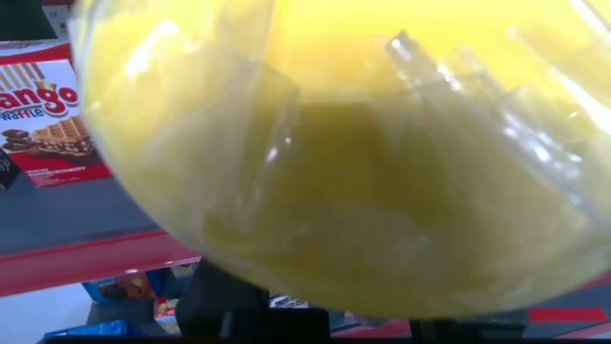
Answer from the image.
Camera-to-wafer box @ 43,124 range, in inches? 10.7
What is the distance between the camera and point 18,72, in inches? 9.5
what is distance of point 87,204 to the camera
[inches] 11.9
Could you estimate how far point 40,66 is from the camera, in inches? 9.5
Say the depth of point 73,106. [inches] 10.6
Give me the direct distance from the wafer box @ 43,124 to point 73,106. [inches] 1.4
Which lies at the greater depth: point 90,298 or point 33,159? point 90,298
